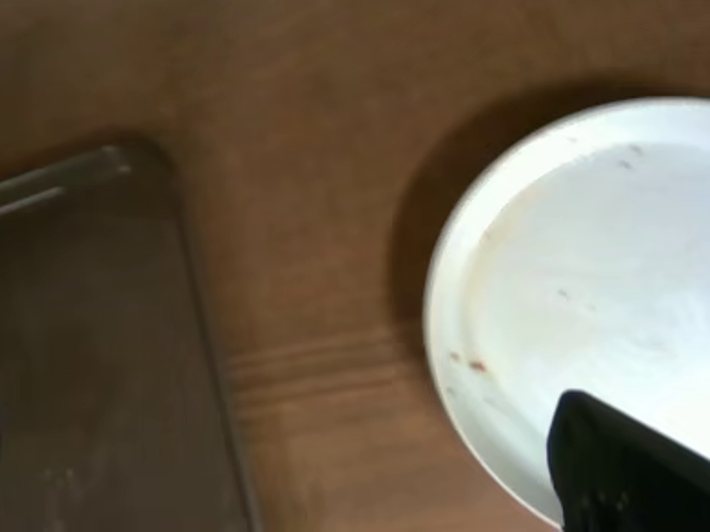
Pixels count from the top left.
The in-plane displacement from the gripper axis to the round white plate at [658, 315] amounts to 6.6 in to the right and 3.1 in down.
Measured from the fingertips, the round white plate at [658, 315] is 9.2 in away.
